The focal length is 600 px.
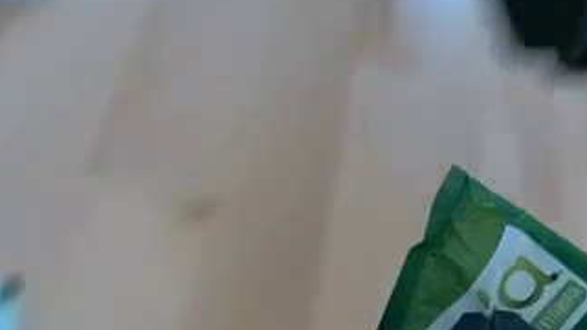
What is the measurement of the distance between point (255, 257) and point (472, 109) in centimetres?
14.5

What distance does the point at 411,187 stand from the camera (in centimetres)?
27.7

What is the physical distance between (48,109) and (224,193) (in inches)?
2.91

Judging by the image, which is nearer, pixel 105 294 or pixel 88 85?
pixel 105 294

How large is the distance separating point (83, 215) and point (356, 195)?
0.11 m

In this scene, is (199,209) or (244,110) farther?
(244,110)

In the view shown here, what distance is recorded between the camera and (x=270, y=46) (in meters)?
0.30

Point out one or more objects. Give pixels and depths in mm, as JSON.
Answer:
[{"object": "sachet", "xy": [503, 296], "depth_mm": 108}]

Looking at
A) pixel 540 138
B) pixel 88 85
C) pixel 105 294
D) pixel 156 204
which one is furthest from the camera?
pixel 540 138

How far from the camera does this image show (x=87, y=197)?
0.797 feet

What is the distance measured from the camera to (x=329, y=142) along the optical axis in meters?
0.28

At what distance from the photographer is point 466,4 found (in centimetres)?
35.0

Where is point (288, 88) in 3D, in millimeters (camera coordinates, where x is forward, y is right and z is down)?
(290, -1, -35)

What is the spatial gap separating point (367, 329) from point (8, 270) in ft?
0.43

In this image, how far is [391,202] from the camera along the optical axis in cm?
27.0

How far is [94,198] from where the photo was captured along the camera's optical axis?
9.58 inches

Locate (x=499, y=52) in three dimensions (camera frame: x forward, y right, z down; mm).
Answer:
(337, 119, -66)

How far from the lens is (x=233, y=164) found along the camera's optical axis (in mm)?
264
